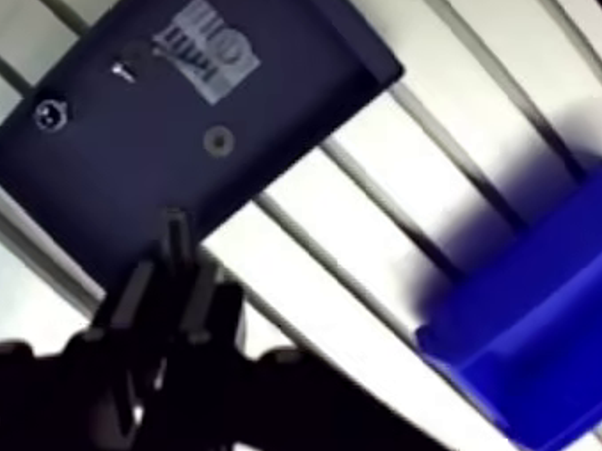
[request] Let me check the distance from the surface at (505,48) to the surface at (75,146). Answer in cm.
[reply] roughly 25.1 cm
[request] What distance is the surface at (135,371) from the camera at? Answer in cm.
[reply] roughly 14.0 cm
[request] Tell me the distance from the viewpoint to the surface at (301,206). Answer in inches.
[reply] roughly 15.7 in
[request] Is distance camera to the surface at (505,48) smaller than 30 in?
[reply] yep
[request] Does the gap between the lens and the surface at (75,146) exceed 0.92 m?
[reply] nope
